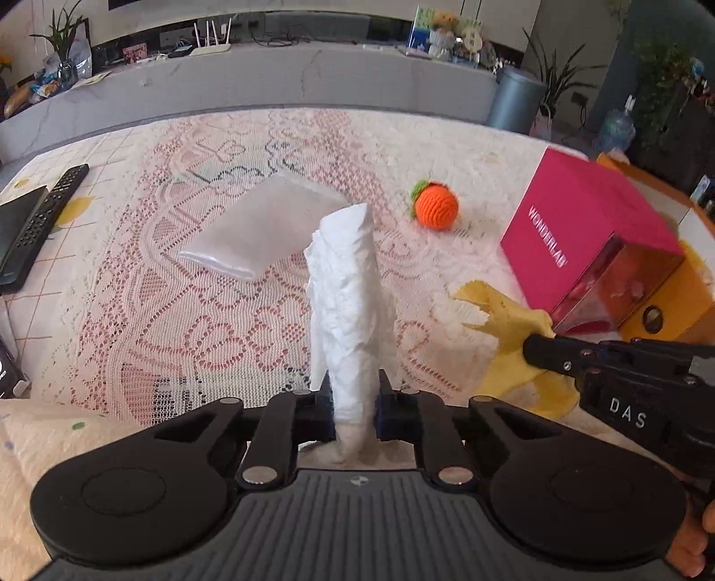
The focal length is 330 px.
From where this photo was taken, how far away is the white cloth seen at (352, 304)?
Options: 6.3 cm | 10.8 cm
10.8 cm
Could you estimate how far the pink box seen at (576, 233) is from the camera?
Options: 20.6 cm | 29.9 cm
20.6 cm
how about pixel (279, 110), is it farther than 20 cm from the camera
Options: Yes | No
Yes
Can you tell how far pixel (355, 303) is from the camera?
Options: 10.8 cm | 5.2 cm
10.8 cm
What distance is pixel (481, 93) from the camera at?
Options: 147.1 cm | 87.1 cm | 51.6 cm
147.1 cm
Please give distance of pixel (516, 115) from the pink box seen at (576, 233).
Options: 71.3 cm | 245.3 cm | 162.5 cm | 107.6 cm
162.5 cm
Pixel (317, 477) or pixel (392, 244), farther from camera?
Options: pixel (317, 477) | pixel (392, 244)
pixel (392, 244)
